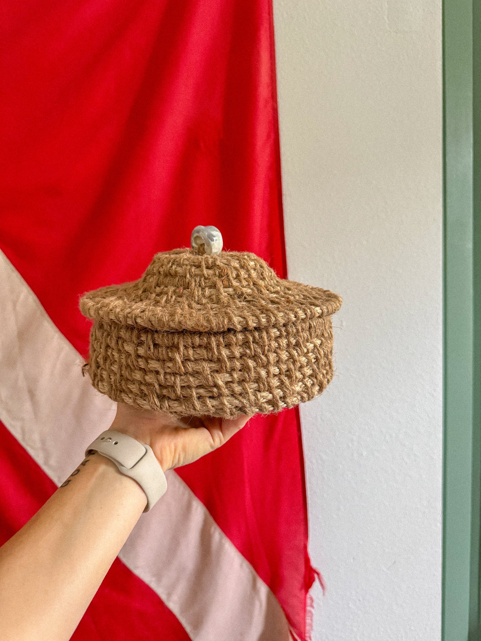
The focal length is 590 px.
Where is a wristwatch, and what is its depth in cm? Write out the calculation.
Pixel: (133, 462)
Edge pixels: (101, 433), (164, 492)
Apparent size = sqrt((164 - 101)^2 + (492 - 433)^2) = 86 px
Real size: about 6.5 cm
Depth = focal length * real size / apparent size = 590 * 6.5 / 86 = 44.6 cm
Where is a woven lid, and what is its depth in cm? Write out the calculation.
Pixel: (207, 295)
Edge pixels: (80, 300), (340, 296)
Apparent size = sqrt((340 - 80)^2 + (300 - 296)^2) = 260 px
Real size: about 17.8 cm
Depth = focal length * real size / apparent size = 590 * 17.8 / 260 = 40.4 cm
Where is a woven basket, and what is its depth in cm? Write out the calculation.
Pixel: (210, 337)
Edge pixels: (91, 335), (331, 339)
Apparent size = sqrt((331 - 91)^2 + (339 - 335)^2) = 240 px
Real size: about 15.9 cm
Depth = focal length * real size / apparent size = 590 * 15.9 / 240 = 39.1 cm
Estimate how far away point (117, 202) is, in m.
0.592
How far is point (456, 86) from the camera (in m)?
0.626
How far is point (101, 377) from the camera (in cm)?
42.0
